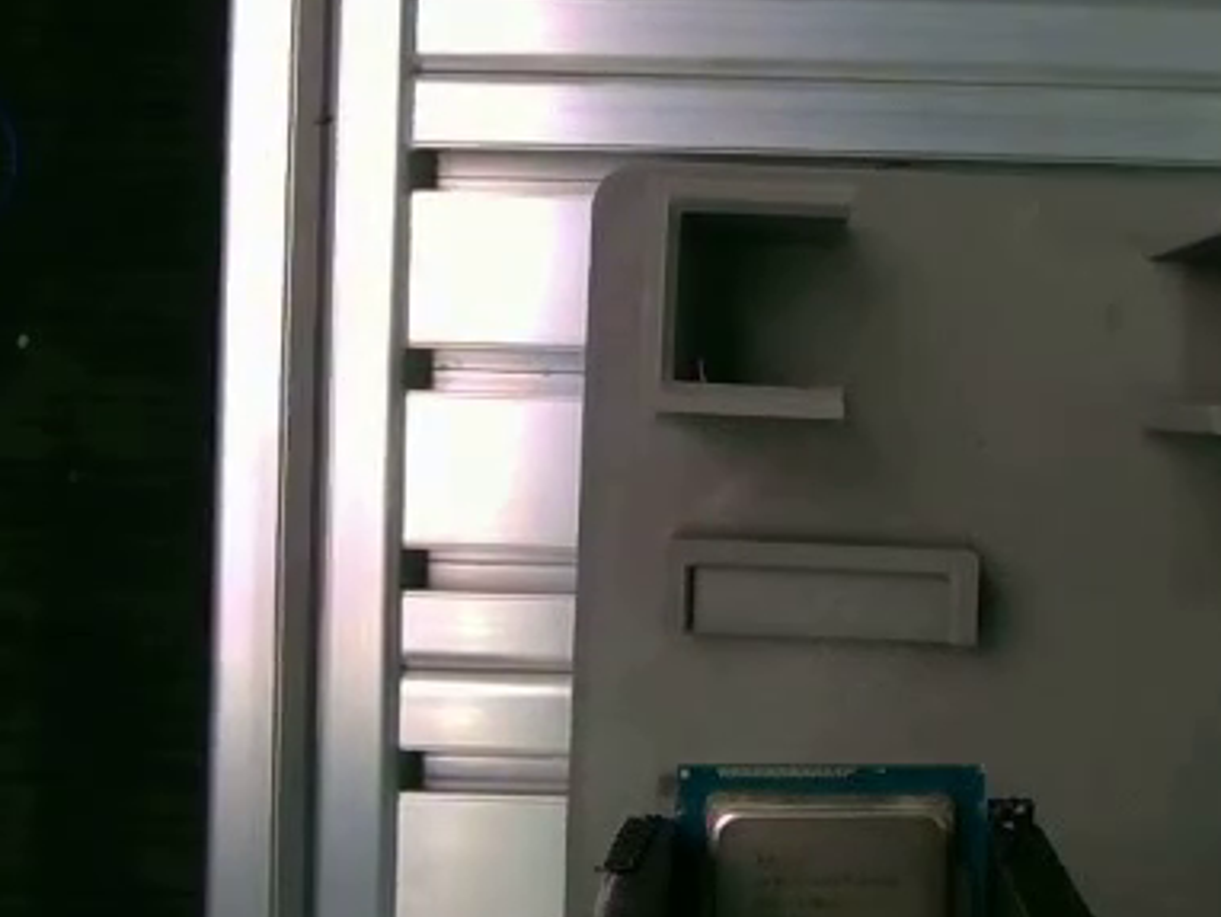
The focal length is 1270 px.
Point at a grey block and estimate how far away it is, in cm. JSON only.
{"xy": [816, 592], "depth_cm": 23.4}
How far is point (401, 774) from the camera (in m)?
0.25
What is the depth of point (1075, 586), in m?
0.24
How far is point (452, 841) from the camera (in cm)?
25.1
